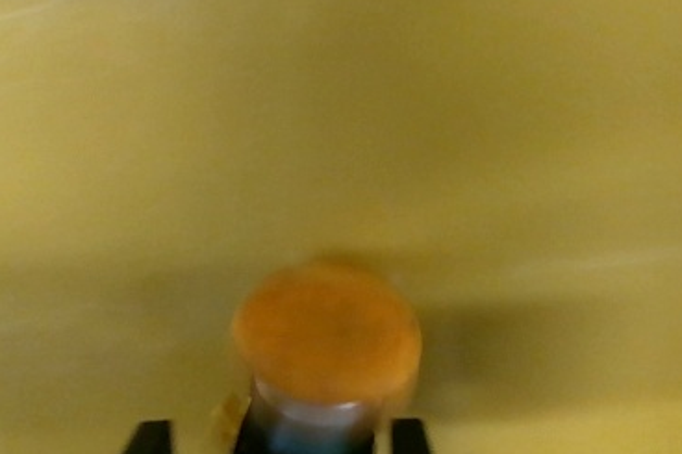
the yellow button measured width	4 centimetres
the yellow button distance from viewpoint	14 centimetres
